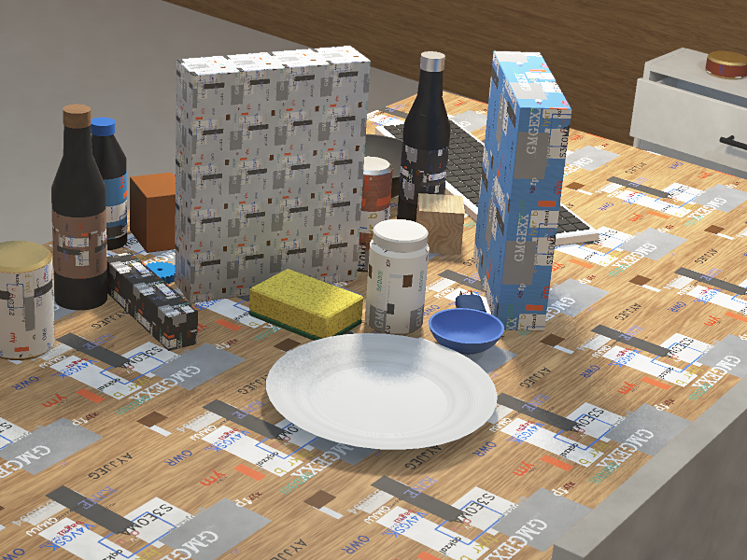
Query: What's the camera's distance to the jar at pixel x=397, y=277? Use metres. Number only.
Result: 1.72
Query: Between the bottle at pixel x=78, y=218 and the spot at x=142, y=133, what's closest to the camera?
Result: bottle at pixel x=78, y=218
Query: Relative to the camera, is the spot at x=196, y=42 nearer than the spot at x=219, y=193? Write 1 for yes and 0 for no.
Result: 0
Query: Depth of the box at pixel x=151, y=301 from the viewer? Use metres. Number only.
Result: 1.71
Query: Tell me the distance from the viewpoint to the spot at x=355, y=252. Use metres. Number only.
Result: 1.87
